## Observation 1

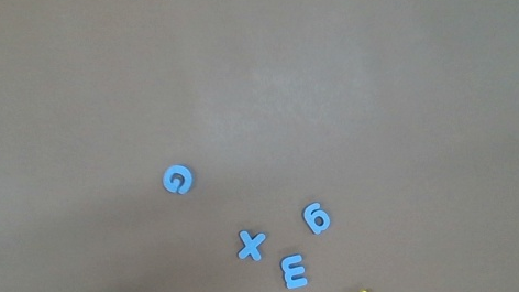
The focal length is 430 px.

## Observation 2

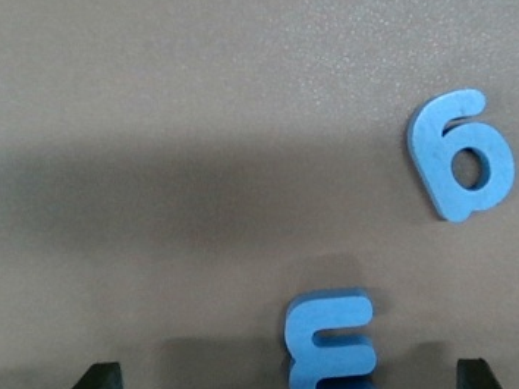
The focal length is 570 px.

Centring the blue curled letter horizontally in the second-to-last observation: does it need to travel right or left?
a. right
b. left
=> a
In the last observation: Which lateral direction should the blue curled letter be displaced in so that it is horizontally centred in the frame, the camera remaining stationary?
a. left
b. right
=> a
